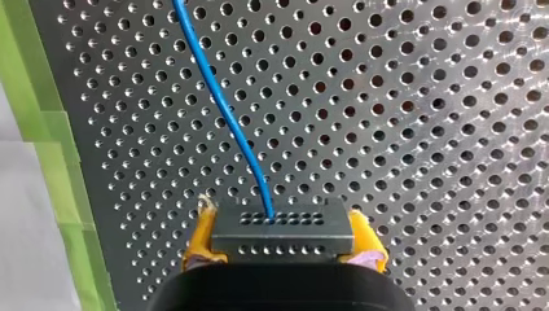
**2in: is the dark connector @ column 282, row 227 farther than that from the camera?**
Yes

**Tell me how far into the scene the perforated tabletop @ column 420, row 130 sits, measured from the camera. Round it. Use a full sentence.**
Measured from the camera, the perforated tabletop @ column 420, row 130 is 11in away.

**Looking at this photo, what's the depth of the spot at column 392, row 31? Round it. Use a full sentence.**
The estimated depth of the spot at column 392, row 31 from the camera is 10in.

**Let me check the distance from the dark connector @ column 282, row 227 to the perforated tabletop @ column 420, row 130. Round it. Use a full sentence.**
distance from the dark connector @ column 282, row 227 to the perforated tabletop @ column 420, row 130 is roughly 8in

**From this vantage point, how far off is the spot at column 144, row 206? Round it. Use a full sentence.**
The z-distance from the camera to the spot at column 144, row 206 is 14in.

**How far away from the viewer does the spot at column 284, row 109 sit? Round it. Use a full sentence.**
The spot at column 284, row 109 appears at a camera distance of 12in.

**how far is the spot at column 392, row 31 from the spot at column 411, row 233 in real life
Round it. Use a full sentence.**
Going straight from the spot at column 411, row 233 to the spot at column 392, row 31 covers 6in.

**Is the separation between the spot at column 356, row 86 and the camera under 20in?**
Yes

